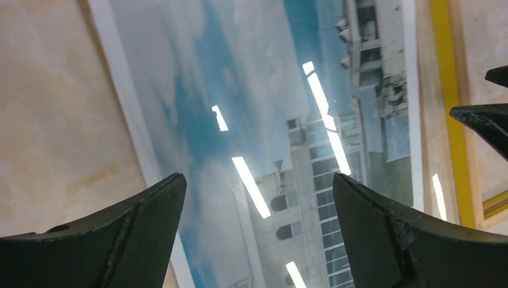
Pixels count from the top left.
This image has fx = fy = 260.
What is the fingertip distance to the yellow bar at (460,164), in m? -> Approx. 0.303 m.
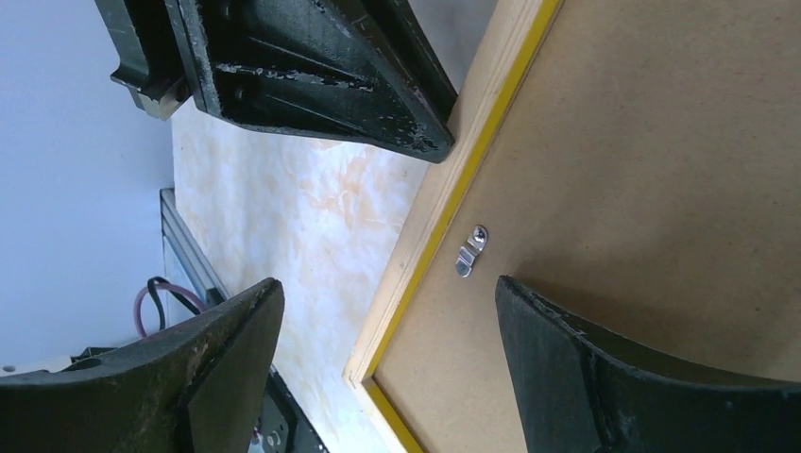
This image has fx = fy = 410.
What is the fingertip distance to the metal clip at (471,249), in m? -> Approx. 0.036 m.
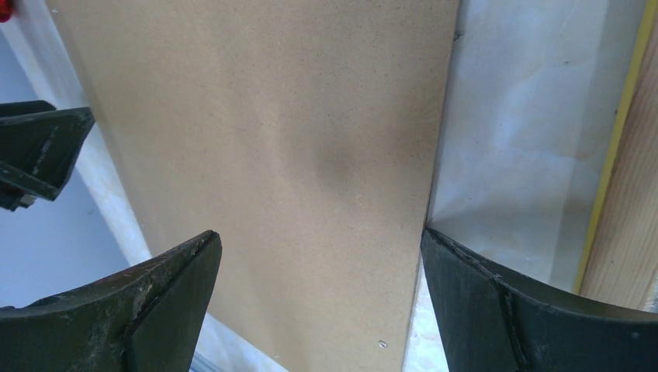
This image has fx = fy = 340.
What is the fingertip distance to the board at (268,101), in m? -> Approx. 0.070 m.
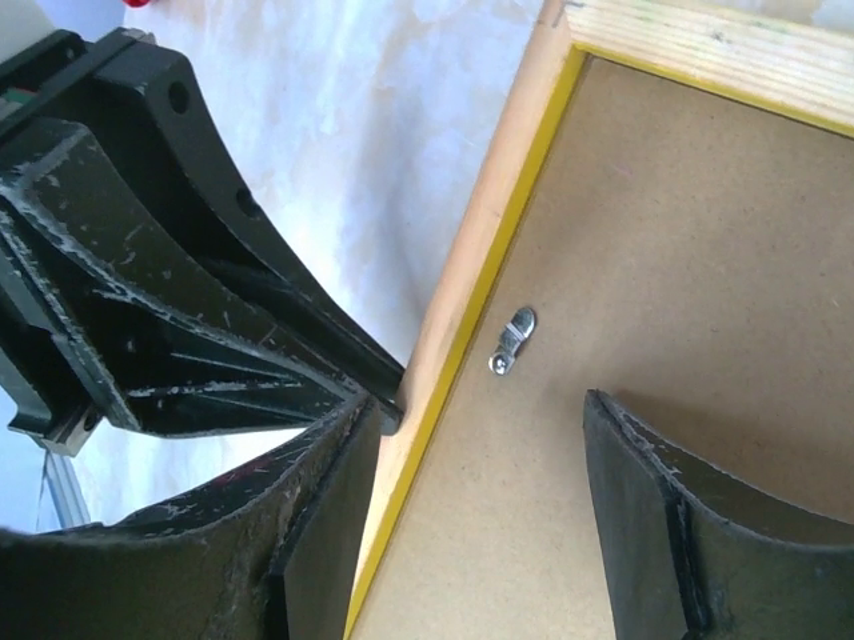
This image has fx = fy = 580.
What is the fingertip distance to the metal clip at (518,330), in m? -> Approx. 0.033 m.
